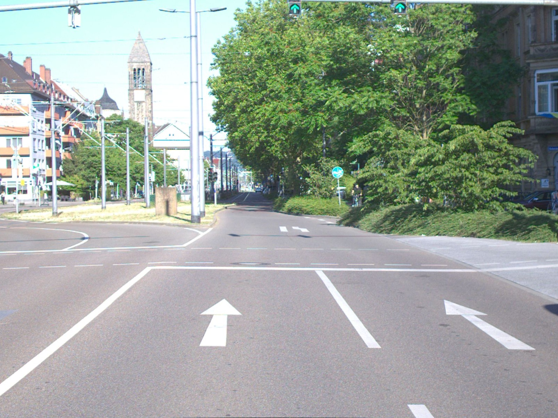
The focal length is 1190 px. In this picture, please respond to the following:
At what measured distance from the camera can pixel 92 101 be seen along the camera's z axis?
73.2 metres

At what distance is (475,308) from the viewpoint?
15.3 meters

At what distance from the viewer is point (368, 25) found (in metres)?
70.2

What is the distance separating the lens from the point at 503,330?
513 inches

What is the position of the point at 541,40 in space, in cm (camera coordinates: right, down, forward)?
(1479, -943, 6755)

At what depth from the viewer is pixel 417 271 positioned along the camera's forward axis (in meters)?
21.1

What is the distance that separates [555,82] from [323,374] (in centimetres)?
5632

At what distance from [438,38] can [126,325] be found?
55.8m

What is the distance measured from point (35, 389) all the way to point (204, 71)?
1533 inches

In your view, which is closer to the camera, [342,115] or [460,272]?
[460,272]

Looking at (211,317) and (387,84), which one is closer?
(211,317)

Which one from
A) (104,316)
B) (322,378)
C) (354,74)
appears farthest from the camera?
(354,74)

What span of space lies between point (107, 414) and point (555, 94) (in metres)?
59.4

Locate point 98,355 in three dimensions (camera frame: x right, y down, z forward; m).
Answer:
(-1.62, 1.31, 10.72)

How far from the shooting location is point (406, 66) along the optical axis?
229 feet

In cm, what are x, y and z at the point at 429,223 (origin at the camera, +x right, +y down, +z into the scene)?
(474, 45, 3769)

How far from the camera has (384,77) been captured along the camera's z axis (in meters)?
67.6

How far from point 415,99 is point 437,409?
199ft

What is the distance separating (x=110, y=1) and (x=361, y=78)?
4577 cm

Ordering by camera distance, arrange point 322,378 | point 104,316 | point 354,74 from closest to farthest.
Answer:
point 322,378 → point 104,316 → point 354,74

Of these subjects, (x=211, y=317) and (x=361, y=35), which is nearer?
(x=211, y=317)

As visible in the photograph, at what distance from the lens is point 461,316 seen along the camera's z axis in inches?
567

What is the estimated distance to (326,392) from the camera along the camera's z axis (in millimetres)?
9005
